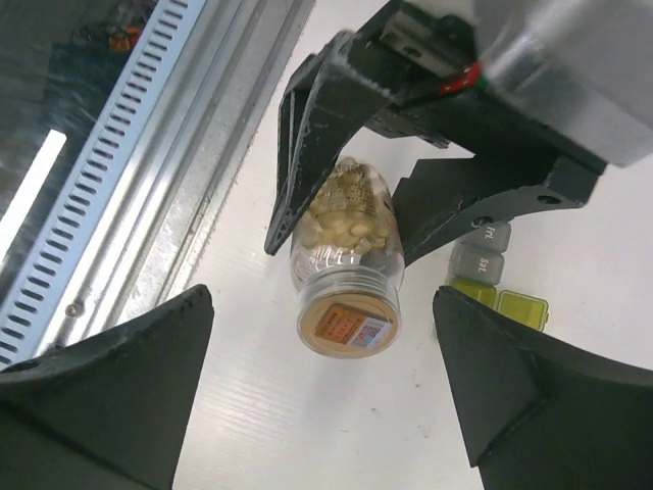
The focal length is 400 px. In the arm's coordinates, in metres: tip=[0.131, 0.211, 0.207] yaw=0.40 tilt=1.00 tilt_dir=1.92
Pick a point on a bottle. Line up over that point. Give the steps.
Bottle: at (345, 250)
Where the gripper would land: (324, 294)
Gap right in the picture ≈ 0.010 m
Gap up in the picture ≈ 0.018 m
Picture right, in the arm's axes = (cos(yaw), sin(yaw)) = (cos(0.40), sin(0.40)) = (0.921, 0.389)
Picture up, in the arm's axes = (-sin(yaw), cos(yaw)) = (-0.389, 0.921)
Move = gap right * picture right + gap up * picture up = 0.010 * (0.921, 0.389) + 0.018 * (-0.389, 0.921) = (0.002, 0.020) m
Goal = tip + move = (0.131, 0.211) + (0.002, 0.020) = (0.133, 0.231) m
Distance to move = sqrt(0.002^2 + 0.020^2) = 0.02010 m
Lined up to begin with (within 0.02 m)? 0.02010 >= 0.02, so no
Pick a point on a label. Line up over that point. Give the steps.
Label: at (343, 326)
Where the gripper would land: (324, 294)
Gap right in the picture ≈ 0.008 m
Gap up in the picture ≈ -0.012 m
Picture right, in the arm's axes = (cos(yaw), sin(yaw)) = (cos(0.40), sin(0.40)) = (0.921, 0.389)
Picture up, in the arm's axes = (-sin(yaw), cos(yaw)) = (-0.389, 0.921)
Move = gap right * picture right + gap up * picture up = 0.008 * (0.921, 0.389) + (-0.012) * (-0.389, 0.921) = (0.012, -0.008) m
Goal = tip + move = (0.131, 0.211) + (0.012, -0.008) = (0.143, 0.203) m
Distance to move = sqrt(0.012^2 + (-0.008)^2) = 0.014 m
Lined up to begin with (within 0.02 m)? 0.014 < 0.02, so yes
